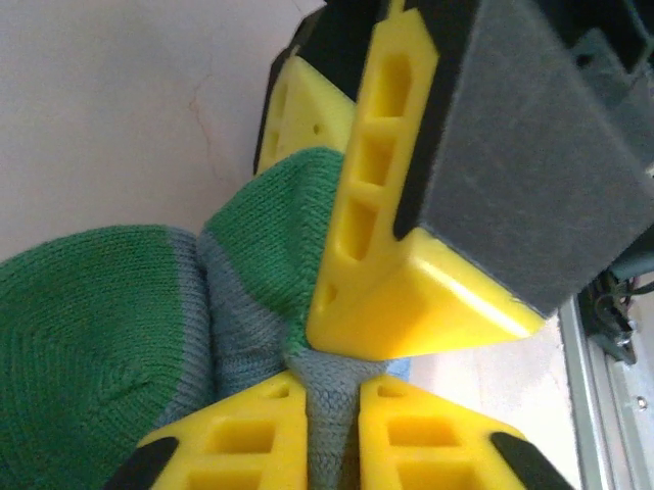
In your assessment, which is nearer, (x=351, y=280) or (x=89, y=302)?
(x=351, y=280)

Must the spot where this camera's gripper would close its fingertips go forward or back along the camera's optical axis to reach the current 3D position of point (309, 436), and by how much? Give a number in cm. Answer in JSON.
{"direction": "back", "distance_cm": 1.9}

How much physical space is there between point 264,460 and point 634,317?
44.8 centimetres

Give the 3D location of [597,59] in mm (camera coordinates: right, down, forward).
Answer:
(45, -31, 66)

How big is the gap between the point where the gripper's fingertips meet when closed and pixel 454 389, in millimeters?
105

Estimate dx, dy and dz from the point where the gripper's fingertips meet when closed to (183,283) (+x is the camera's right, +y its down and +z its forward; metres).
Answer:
(-0.037, -0.025, 0.005)

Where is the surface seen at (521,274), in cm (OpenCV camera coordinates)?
(3.1, 0.5, 6.5)

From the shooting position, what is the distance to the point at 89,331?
0.294 feet

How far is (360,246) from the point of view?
0.233 feet

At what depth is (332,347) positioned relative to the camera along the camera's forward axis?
77 millimetres

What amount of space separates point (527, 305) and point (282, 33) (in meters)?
0.183

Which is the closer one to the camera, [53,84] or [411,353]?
[411,353]

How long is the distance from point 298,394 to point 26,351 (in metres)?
0.057

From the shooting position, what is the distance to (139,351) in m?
0.090

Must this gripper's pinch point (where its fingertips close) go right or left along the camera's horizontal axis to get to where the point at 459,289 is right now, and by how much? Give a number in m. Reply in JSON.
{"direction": "right", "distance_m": 0.018}

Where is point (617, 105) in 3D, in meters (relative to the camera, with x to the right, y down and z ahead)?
(0.051, -0.024, 0.070)

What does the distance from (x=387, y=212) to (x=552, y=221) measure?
27 millimetres

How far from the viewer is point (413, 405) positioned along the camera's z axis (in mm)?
73

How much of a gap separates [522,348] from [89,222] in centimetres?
22.7

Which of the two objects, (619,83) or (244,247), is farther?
(244,247)

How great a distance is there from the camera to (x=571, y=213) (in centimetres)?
6.5

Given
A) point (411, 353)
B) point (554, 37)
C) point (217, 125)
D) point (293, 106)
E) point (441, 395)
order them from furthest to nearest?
1. point (441, 395)
2. point (217, 125)
3. point (293, 106)
4. point (411, 353)
5. point (554, 37)

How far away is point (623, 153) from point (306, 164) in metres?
0.056

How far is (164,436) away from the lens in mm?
64

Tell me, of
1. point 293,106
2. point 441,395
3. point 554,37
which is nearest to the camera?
point 554,37

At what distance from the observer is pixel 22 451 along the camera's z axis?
3.10 inches

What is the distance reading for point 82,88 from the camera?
0.120 m
